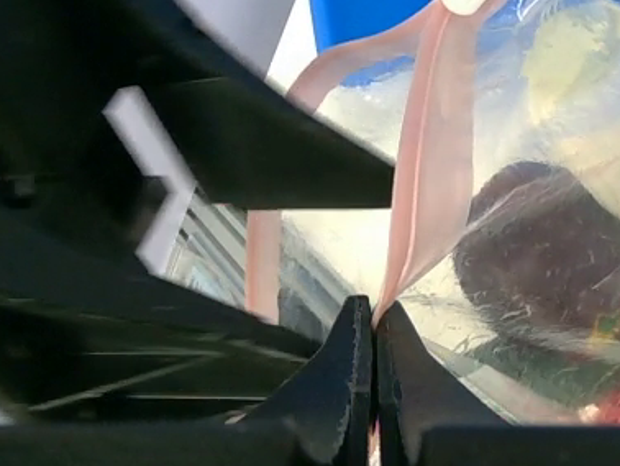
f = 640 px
[INFO] the spot at pixel column 235, row 171 range from camera: 21 cm
[INFO] the spot at pixel column 450, row 383 range from camera: 9 cm
[INFO] the spot at pixel column 56, row 306 range from camera: 13 cm
